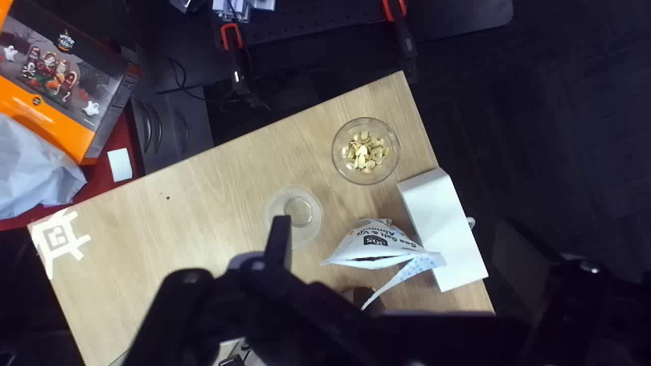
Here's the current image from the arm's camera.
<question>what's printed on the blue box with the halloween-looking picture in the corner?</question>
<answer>the box is orange and black rather than blue, and it shows a group of costumed figures with little white ghosts.</answer>
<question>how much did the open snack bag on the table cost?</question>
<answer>can't tell from the photo</answer>
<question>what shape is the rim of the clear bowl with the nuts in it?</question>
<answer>round</answer>
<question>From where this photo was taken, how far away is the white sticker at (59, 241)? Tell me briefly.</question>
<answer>From where the picture was taken, the white sticker at (59, 241) is about 68.3cm away.</answer>
